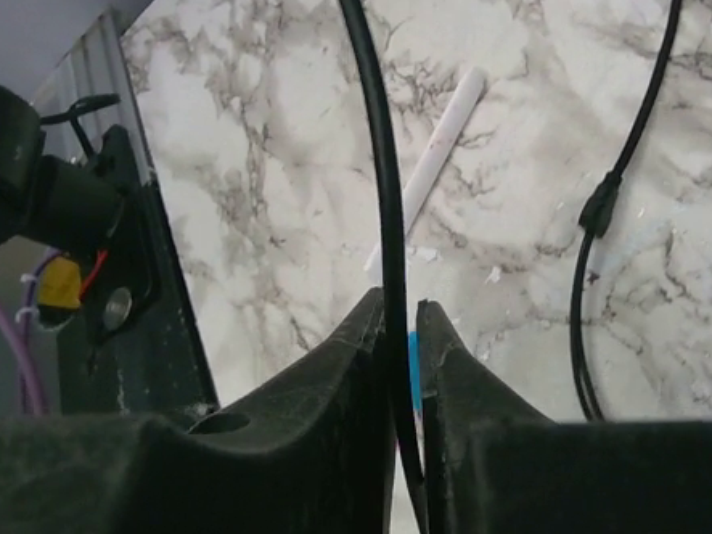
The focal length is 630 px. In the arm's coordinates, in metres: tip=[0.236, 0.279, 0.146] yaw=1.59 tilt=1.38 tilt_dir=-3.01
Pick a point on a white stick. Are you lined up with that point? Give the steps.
White stick: pixel (471, 87)
Spot straight below the gripper: (579, 411)
Offset right in the picture ~ -0.034 m
Offset up in the picture ~ 0.170 m
Picture right, in the arm's axes = (cos(yaw), sin(yaw)) = (cos(1.59), sin(1.59)) = (-0.019, 1.000)
Picture up, in the arm's axes = (-sin(yaw), cos(yaw)) = (-1.000, -0.019)
Move = offset right * picture right + offset up * picture up = -0.034 * (-0.019, 1.000) + 0.170 * (-1.000, -0.019) = (-0.169, -0.037) m
Goal = tip + move = (0.236, 0.279) + (-0.169, -0.037) = (0.067, 0.242) m
Length of the move = sqrt((-0.169)**2 + (-0.037)**2) = 0.173 m
Lined up (within 0.02 m)? 0.173 >= 0.02, so no
